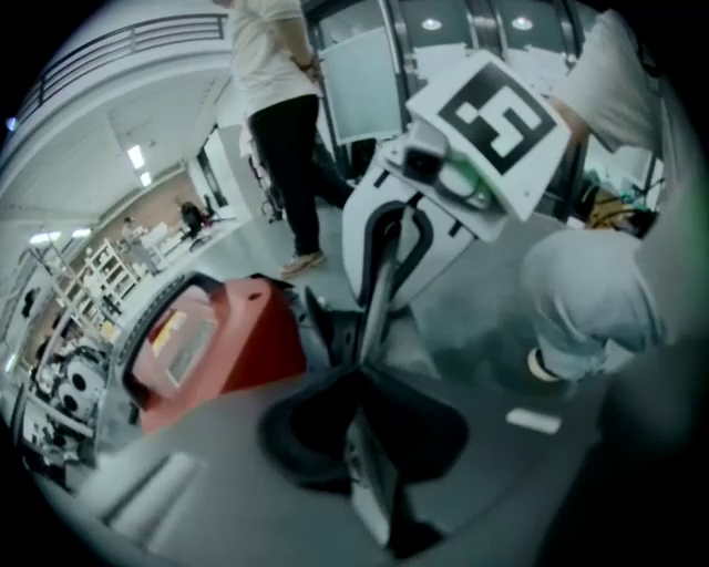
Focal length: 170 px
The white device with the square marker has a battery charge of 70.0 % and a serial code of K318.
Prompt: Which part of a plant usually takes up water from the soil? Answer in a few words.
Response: The roots

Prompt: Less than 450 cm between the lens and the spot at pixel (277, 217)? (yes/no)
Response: yes

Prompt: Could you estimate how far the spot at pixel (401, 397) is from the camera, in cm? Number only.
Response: 6.2

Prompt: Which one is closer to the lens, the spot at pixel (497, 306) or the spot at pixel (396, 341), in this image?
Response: spot at pixel (396, 341)

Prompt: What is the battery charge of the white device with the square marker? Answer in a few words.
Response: 70.0 %

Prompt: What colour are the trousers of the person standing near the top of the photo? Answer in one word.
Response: Black

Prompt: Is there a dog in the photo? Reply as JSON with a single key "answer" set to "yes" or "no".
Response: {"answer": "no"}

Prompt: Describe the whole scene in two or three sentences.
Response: A wide fisheye view shows an indoor workspace with a grey floor, ceiling lights and cluttered shelving on the left. Two people are partly visible, one standing and one at the right, near a white device with a square black-and-white marker. A large red object with a black edge sits to the left, and dark gripper fingers are at the bottom.

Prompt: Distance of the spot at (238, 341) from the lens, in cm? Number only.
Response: 10.1

